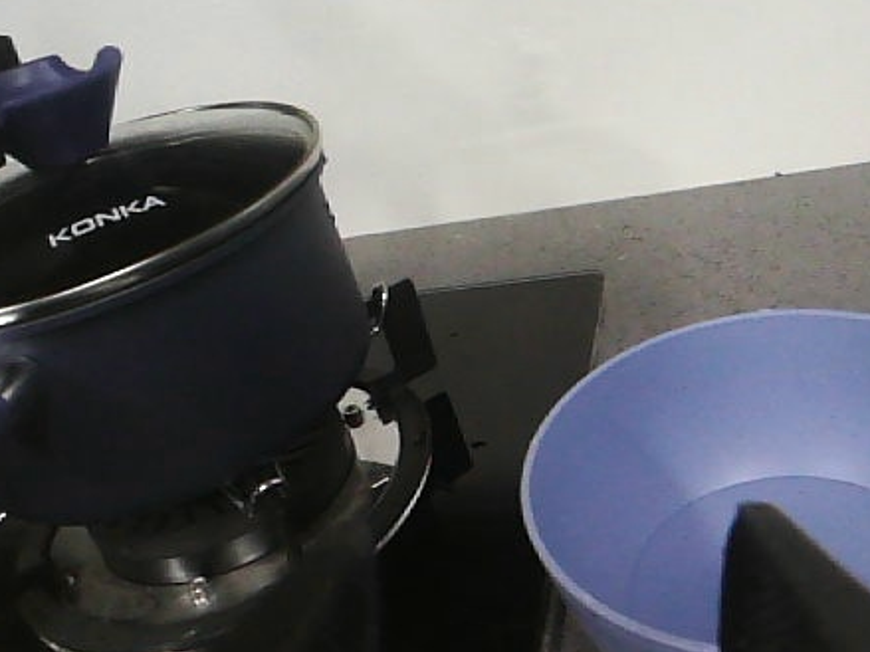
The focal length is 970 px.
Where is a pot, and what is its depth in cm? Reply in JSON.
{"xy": [137, 314], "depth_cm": 29.9}
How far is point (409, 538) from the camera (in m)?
0.39
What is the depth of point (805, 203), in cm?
56.7
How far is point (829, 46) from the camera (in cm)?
57.8
